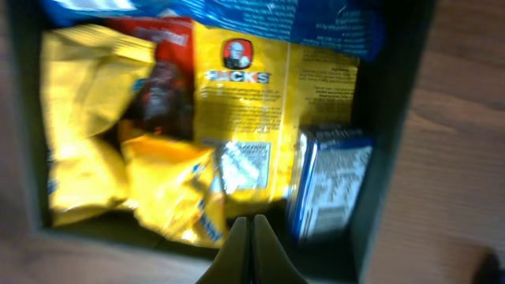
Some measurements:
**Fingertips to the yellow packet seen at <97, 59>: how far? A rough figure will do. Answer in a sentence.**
The yellow packet seen at <97, 59> lies roughly 0.12 metres from the fingertips.

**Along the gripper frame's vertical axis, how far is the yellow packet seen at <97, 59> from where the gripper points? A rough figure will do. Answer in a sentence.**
The up/down move of the end effector in its own frame that lines it up with the yellow packet seen at <97, 59> is 0.05 metres up.

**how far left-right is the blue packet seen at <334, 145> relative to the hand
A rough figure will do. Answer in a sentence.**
The horizontal offset in the image from the tool tip to the blue packet seen at <334, 145> is 0.04 metres to the right.

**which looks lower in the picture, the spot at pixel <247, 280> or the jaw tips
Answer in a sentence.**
In the picture, the spot at pixel <247, 280> appears lower than the jaw tips.

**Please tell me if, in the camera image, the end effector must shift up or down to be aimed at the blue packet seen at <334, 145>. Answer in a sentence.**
In image space, the end effector points at the blue packet seen at <334, 145> after moving up.

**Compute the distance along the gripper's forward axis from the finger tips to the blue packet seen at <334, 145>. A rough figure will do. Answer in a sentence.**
Ignoring sideways offset, the blue packet seen at <334, 145> is ahead of the fingertips along the approach axis by 0.05 metres.

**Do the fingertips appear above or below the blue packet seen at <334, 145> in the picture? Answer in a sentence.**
The fingertips appear below the blue packet seen at <334, 145> in the picture.

